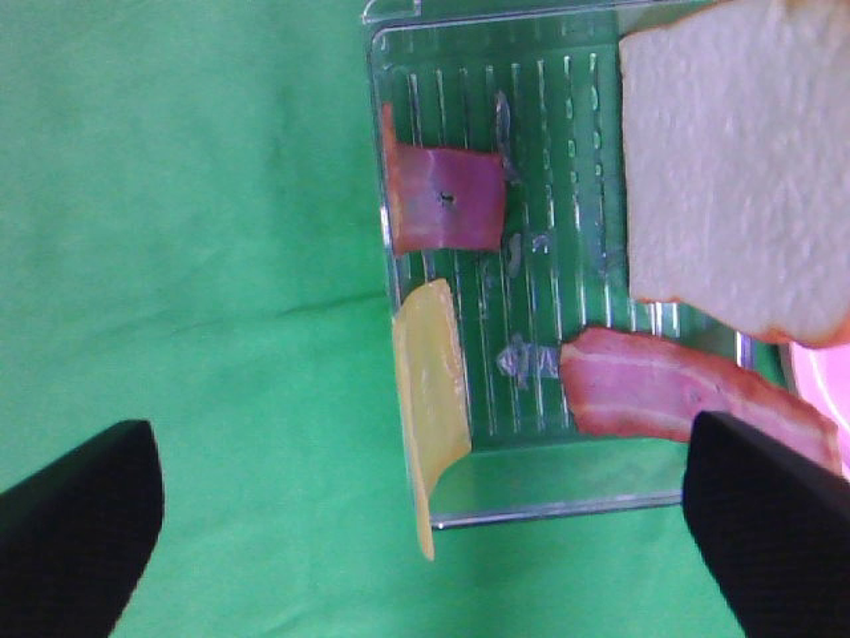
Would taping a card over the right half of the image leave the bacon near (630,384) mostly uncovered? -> no
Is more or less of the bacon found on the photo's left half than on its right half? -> less
